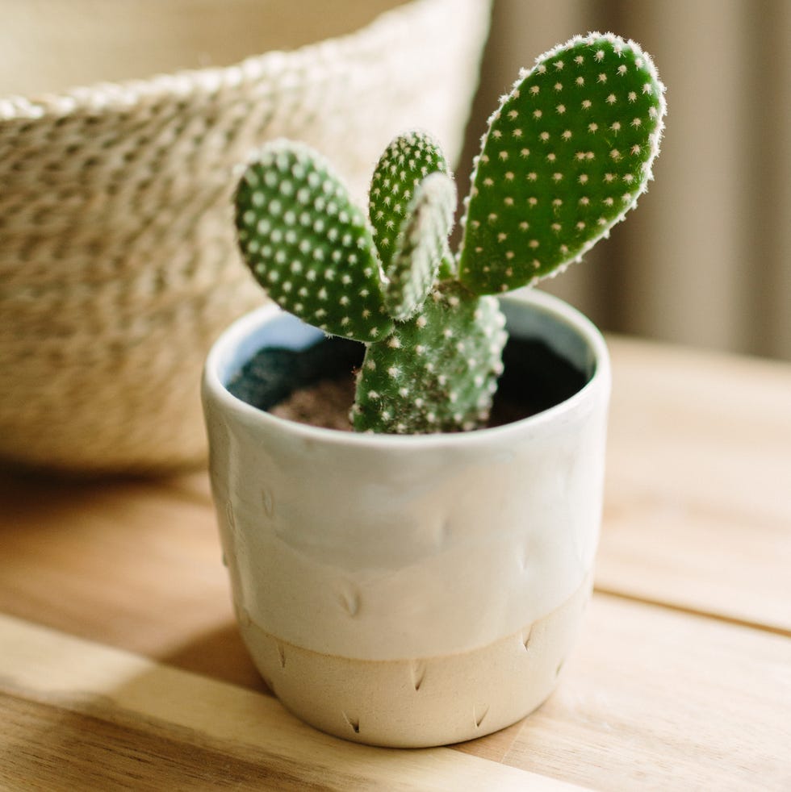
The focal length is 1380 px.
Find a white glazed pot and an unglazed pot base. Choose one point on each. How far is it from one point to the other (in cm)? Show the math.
White glazed pot: pixel (409, 546), depth ~ 26.3 cm
Unglazed pot base: pixel (420, 684), depth ~ 27.6 cm
Offset across the image ~ 2.9 cm
Depth offset = 27.6 - 26.3 = 1.3 cm
Straight-line distance = sqrt(offset across the image**2 + depth offset**2) = sqrt(2.9**2 + 1.3**2) = 3.2 cm
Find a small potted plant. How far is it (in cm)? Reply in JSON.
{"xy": [421, 479], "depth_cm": 25.8}
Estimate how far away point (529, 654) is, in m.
0.28
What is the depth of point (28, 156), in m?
0.31
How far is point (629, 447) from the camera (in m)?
0.41
